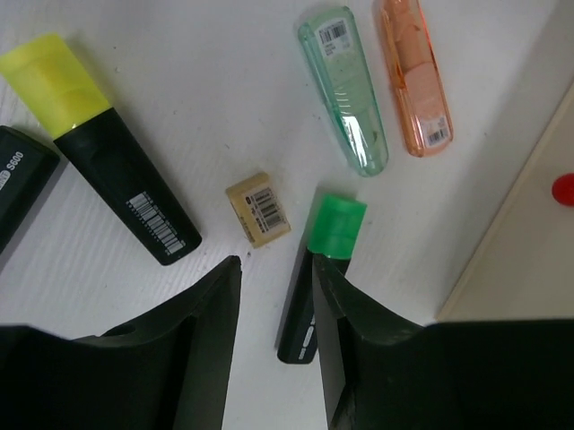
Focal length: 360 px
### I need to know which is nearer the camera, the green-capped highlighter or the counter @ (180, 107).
The counter

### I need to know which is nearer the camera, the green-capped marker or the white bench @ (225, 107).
The white bench

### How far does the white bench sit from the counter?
About 2.1 centimetres

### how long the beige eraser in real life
About 3.3 centimetres

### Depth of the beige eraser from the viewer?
About 17.5 centimetres

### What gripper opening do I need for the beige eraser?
About 2.1 centimetres

